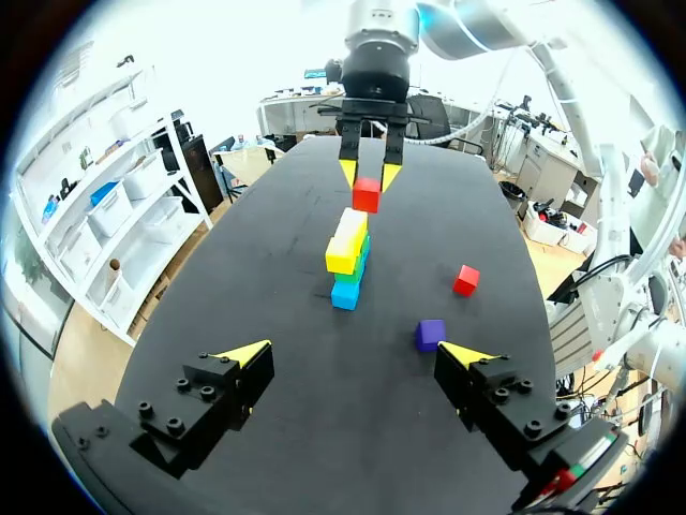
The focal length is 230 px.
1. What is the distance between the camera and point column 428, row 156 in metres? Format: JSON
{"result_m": 0.648}
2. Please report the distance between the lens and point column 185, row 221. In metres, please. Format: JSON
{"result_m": 1.396}
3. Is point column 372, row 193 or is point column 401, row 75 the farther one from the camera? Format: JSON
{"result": "point column 372, row 193"}
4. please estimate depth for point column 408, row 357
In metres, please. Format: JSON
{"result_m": 0.257}
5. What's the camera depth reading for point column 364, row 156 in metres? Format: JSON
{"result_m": 0.633}
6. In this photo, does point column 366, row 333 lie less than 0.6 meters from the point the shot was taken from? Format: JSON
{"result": true}
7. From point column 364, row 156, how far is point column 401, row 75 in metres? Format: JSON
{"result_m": 0.501}
